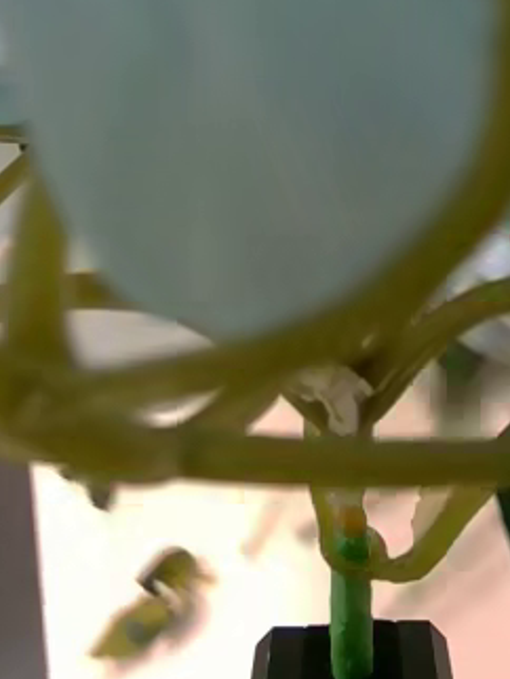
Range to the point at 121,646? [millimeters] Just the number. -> 593
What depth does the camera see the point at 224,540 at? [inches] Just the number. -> 23.0
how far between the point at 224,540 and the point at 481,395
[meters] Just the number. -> 0.223
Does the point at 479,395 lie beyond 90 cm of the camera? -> no
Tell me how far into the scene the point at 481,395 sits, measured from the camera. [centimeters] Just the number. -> 44.9
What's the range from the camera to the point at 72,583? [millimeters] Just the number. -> 701
